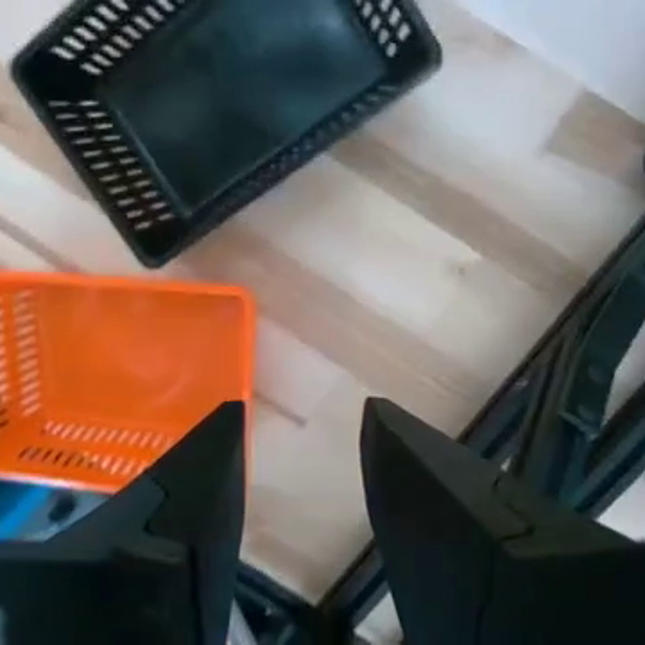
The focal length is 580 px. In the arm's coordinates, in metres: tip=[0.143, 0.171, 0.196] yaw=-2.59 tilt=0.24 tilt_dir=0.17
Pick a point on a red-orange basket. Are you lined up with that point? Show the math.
Red-orange basket: pixel (104, 375)
Spot straight below the gripper: (359, 256)
Error right in the picture ≈ -0.147 m
Error up in the picture ≈ -0.076 m
Picture right, in the arm's axes = (cos(yaw), sin(yaw)) = (cos(-2.59), sin(-2.59)) = (-0.852, -0.524)
Picture up, in the arm's axes = (-sin(yaw), cos(yaw)) = (0.524, -0.852)
Move = error right × picture right + error up × picture up = -0.147 × (-0.852, -0.524) + (-0.076) × (0.524, -0.852) = (0.085, 0.142) m
Goal = tip + move = (0.143, 0.171) + (0.085, 0.142) = (0.228, 0.313) m
Distance to move = √(0.085² + 0.142²) = 0.165 m
Lined up (within 0.02 m)? 0.165 ≥ 0.02, so no
